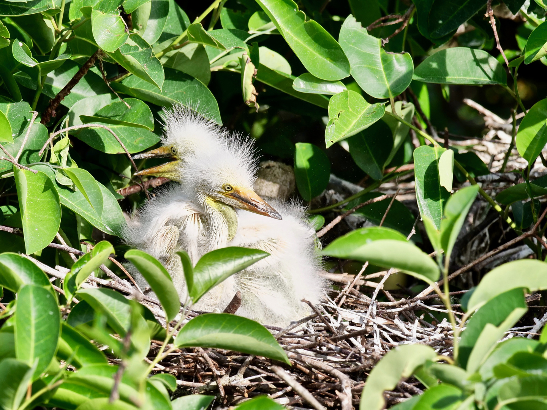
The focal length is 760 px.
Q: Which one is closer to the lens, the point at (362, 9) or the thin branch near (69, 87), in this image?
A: Pretty sure it's the thin branch near (69, 87).
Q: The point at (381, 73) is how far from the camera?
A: 52.0 cm or so.
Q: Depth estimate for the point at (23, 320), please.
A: Around 34.2 cm.
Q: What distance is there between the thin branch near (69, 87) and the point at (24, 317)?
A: Straight line: 21.4 cm.
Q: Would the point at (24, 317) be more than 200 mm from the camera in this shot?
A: yep
